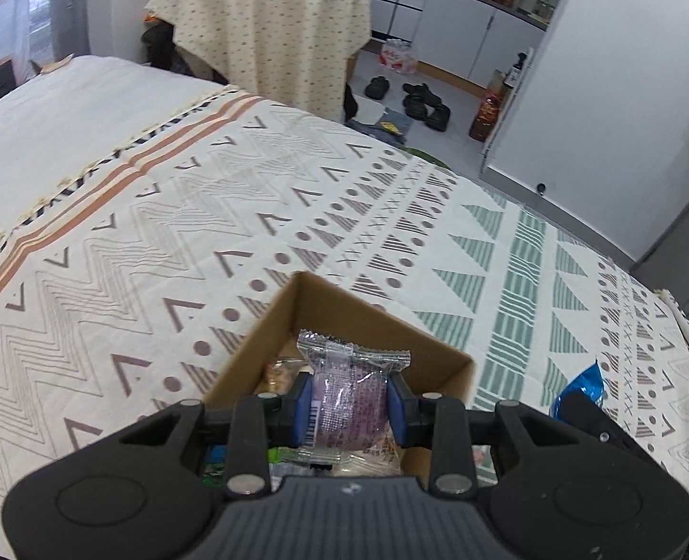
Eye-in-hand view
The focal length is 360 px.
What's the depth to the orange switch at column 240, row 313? I'd need a view that shows the orange switch, and this one doesn't.
